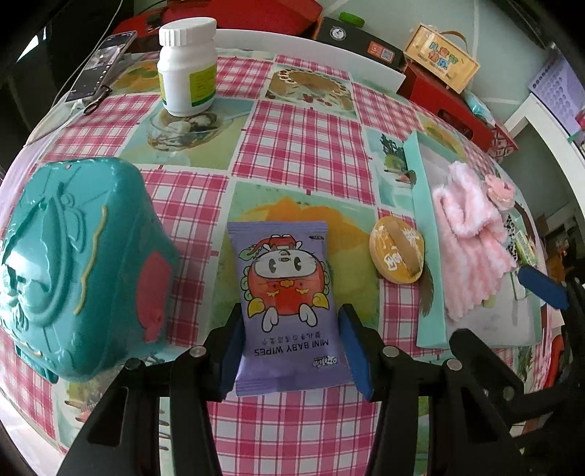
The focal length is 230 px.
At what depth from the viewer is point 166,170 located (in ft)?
0.497

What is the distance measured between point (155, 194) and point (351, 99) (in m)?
0.272

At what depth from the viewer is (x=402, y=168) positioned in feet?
0.701

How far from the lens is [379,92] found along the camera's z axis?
0.928 feet

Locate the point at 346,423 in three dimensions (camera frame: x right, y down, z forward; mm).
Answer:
(36, 112, 113)

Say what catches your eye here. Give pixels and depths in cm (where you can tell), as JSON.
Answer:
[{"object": "round yellow tin", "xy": [396, 255], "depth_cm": 14.5}, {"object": "worktop", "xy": [299, 154], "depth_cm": 18.5}, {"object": "teal box", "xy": [72, 278]}]

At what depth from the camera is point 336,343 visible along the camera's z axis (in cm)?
11.2

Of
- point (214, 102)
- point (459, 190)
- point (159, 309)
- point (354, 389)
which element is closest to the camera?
point (159, 309)

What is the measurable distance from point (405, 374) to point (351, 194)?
14.9cm

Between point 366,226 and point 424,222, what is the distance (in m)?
0.055

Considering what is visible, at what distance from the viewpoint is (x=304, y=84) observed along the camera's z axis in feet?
0.789

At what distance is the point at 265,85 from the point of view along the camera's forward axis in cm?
22.2

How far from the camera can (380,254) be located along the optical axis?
5.70 inches

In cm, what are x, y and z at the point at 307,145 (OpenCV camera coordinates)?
(1.5, -9.8, 19.1)

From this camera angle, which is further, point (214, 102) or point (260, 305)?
point (214, 102)

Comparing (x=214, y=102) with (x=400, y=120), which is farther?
(x=400, y=120)

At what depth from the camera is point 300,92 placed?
0.750 ft

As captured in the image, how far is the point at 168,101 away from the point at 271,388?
0.815 feet
